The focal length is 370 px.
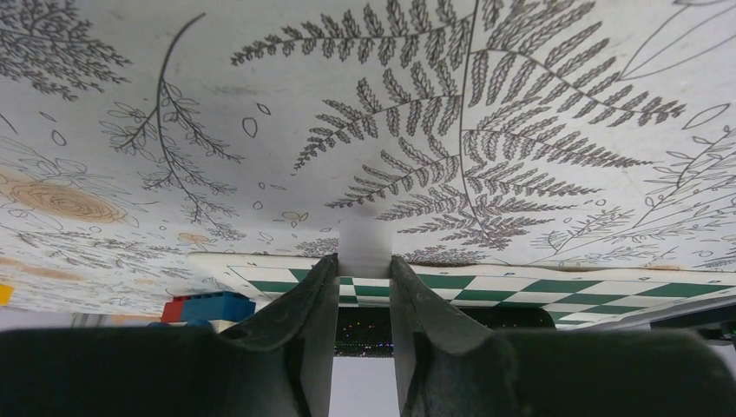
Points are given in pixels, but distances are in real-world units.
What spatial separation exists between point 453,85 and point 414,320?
0.051 m

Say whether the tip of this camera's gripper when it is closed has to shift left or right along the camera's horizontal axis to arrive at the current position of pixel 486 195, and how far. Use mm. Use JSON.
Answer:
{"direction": "right", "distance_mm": 42}

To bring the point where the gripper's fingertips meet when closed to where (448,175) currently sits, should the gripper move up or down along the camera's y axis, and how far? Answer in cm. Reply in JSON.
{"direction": "up", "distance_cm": 3.0}

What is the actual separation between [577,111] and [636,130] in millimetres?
19

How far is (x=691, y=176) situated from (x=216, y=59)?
132 mm

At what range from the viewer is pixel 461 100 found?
0.276 ft

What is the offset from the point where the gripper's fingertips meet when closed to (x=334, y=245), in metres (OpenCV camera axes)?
(-0.015, -0.003, 0.034)

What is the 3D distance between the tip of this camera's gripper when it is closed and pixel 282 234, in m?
0.046

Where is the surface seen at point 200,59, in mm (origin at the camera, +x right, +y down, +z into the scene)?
(-35, -32, 76)

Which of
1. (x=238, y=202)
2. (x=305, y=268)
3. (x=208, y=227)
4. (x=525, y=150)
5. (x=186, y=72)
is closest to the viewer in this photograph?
(x=186, y=72)

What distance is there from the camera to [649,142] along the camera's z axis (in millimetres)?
95

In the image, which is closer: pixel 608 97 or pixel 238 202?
pixel 608 97

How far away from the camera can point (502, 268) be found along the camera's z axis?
0.201 m

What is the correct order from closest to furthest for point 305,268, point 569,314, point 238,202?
point 238,202, point 305,268, point 569,314

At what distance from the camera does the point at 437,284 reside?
239mm

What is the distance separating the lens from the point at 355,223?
0.148 metres

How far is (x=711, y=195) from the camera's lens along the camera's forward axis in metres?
0.120

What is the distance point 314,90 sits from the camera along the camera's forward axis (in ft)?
0.274

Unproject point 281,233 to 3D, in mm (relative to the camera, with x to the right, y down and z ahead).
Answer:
(-40, 10, 171)

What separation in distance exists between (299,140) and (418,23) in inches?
1.86

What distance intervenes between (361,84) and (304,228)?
95 mm

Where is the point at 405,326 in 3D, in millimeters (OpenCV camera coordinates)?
(8, 26, 84)

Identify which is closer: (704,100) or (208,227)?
(704,100)

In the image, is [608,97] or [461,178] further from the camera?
[461,178]

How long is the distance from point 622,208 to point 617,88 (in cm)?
7.0

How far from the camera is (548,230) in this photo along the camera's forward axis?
0.502ft

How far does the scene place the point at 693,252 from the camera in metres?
0.170
